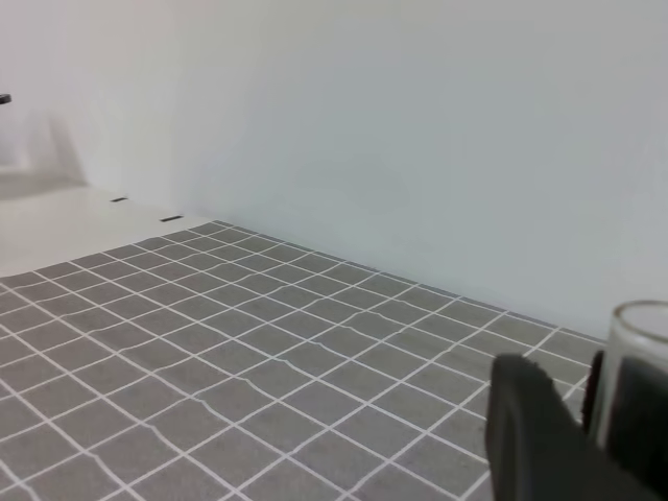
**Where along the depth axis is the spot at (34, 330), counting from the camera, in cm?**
Approximately 52.8cm.

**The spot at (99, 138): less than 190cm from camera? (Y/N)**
Y.

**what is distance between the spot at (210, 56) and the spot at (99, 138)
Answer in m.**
Approximately 0.318m.

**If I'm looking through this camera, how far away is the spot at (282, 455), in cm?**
Approximately 37.5cm.

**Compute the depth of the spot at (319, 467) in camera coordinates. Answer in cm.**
Approximately 36.6cm.

